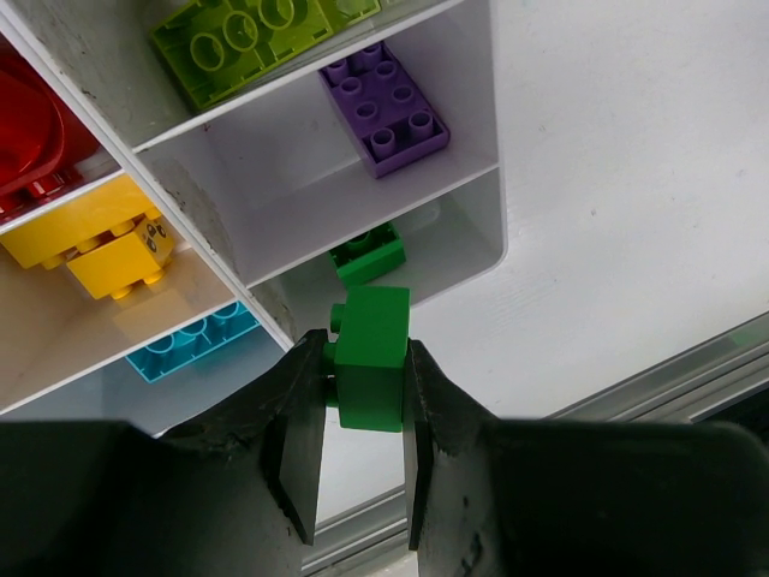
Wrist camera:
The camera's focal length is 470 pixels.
Always grabbing the leftmost remaining item in view, which of the yellow lego at (137, 255) or the purple lego at (397, 129) gets picked second?
the purple lego

After mirroring the image horizontally, which of the two has the larger x coordinate, the purple lego at (397, 129) or the yellow lego at (137, 255)?
the yellow lego

Which of the purple lego at (397, 129) or the yellow lego at (137, 255) sits with a smaller gap to the image's upper border?
the purple lego

Turn the image a quarter turn anticlockwise: which of the purple lego at (397, 129) or the green lego at (375, 253) is then nearer the left-hand edge?
the purple lego

